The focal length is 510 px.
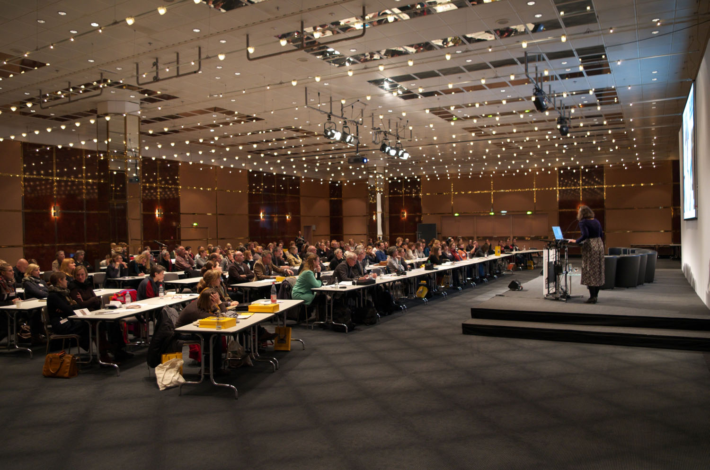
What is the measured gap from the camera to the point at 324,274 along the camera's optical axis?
12.1 m

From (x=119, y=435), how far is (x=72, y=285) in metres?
3.32

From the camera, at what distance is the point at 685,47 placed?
978 cm

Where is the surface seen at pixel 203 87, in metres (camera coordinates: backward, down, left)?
(-12.29, -3.60, 3.69)

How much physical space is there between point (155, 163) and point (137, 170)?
6.98m

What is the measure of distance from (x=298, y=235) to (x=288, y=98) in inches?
574

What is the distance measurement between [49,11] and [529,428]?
351 inches

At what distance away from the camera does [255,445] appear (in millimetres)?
4148

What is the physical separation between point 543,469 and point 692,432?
156 centimetres

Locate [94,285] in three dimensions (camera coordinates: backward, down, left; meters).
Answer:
(-12.30, 1.24, 6.33)

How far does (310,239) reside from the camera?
29156 mm

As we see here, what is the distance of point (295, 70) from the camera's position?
11.3 m

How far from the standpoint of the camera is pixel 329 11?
8.25m

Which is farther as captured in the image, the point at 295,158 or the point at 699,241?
the point at 295,158

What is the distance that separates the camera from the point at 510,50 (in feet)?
33.4

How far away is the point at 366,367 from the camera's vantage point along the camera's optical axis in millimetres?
6418

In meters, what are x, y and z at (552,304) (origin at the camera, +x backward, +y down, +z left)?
(-8.61, 1.19, -3.36)

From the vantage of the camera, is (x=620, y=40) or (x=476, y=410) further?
(x=620, y=40)

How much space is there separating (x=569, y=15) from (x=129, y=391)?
343 inches

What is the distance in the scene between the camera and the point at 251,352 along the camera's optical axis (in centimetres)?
684

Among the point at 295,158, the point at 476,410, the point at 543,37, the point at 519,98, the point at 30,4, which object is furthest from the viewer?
the point at 295,158

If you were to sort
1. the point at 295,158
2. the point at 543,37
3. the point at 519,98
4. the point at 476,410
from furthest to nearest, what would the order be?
1. the point at 295,158
2. the point at 519,98
3. the point at 543,37
4. the point at 476,410

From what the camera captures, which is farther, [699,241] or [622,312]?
[699,241]
